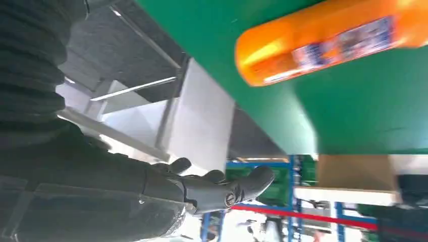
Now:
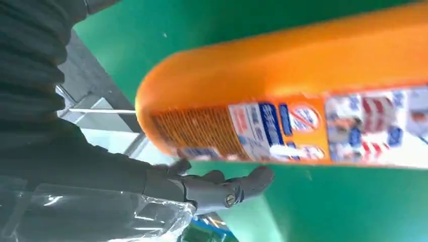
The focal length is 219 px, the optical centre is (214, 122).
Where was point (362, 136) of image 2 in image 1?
[353, 46]
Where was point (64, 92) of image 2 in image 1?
[79, 86]
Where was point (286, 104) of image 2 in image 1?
[320, 41]
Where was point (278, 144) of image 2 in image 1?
[318, 60]
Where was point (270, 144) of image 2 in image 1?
[314, 61]
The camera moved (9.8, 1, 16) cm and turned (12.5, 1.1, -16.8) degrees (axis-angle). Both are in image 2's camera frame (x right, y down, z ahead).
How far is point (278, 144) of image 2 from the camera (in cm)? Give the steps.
Match in image 1: (318, 60)
Lens distortion: small
With the camera's turn undone = (318, 60) rotated by (-12.5, -1.1, 16.8) degrees = (317, 140)
Parallax in x = 317 − 278 = 39 px
Pixels from centre = 317 − 214 = 103 px
Depth = (focal length × move right − pixels from centre × move ahead) / parallax = (219 × 9.8 − 103 × 16) / 39 = (2146.2 − 1648) / 39 = 498.2 / 39 = 12.8 cm
